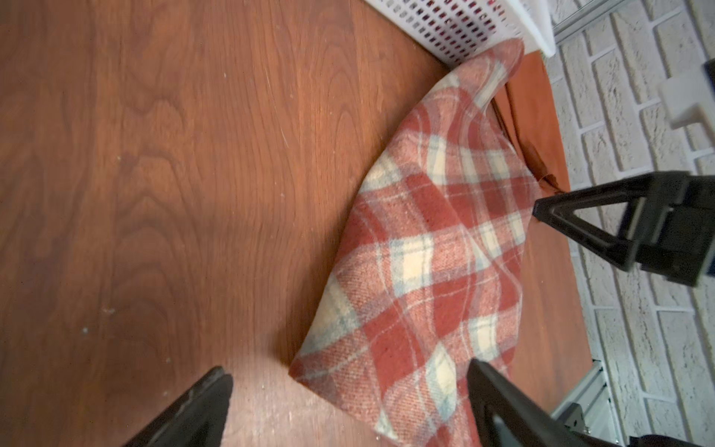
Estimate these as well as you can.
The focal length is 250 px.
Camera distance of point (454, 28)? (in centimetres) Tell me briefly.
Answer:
Point (454, 28) lies at roughly 27.8 centimetres from the camera.
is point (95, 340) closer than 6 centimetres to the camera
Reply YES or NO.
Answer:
NO
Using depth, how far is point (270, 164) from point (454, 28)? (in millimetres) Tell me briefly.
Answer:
A straight line from point (270, 164) to point (454, 28) would be 260 millimetres long.
